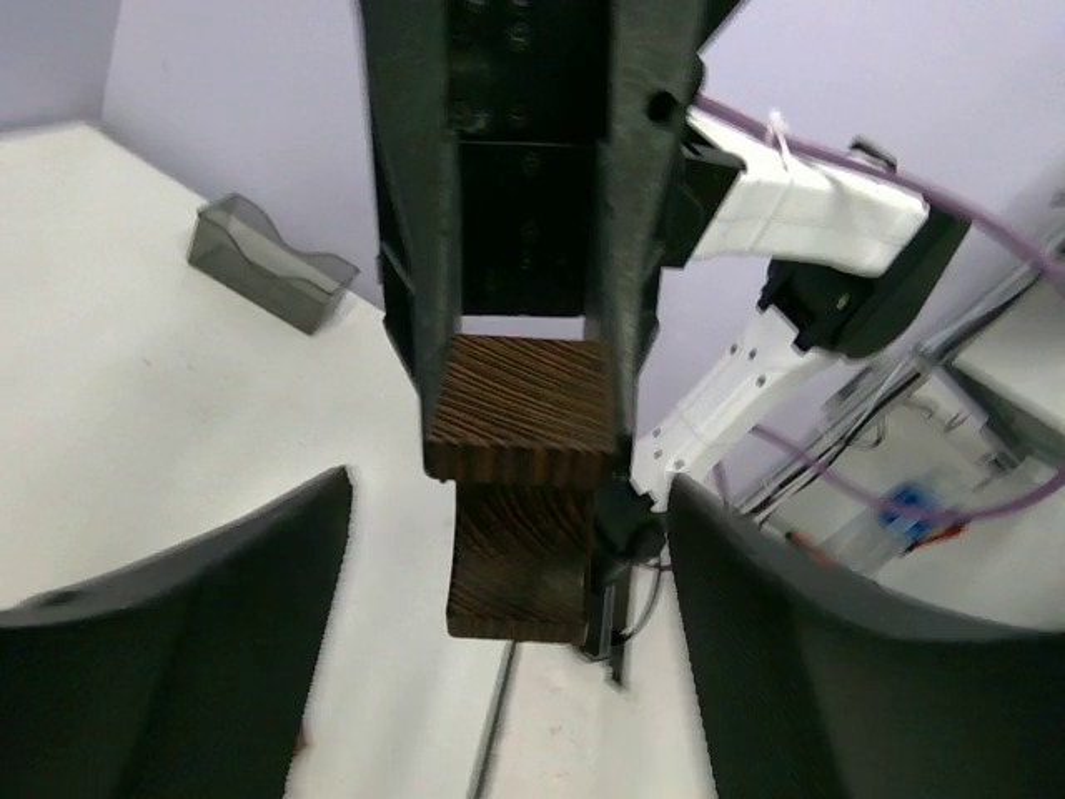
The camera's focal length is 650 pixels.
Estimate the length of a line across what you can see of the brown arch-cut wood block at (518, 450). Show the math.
Real size ≈ 6.0 cm
Edges: (509, 637), (524, 338)
Size in pixels = √((524 - 509)² + (637 - 338)²) = 299 px
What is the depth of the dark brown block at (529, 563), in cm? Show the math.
Real size ≈ 2.7 cm
Edges: (453, 559), (586, 567)
Size in pixels = √((586 - 453)² + (567 - 559)²) = 133 px
Distance from the camera = focal length × real size / size in pixels = 650 × 2.7 / 133 = 13.2 cm
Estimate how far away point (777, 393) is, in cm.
50.7
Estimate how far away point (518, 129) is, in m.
0.151
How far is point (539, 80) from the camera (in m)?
0.146
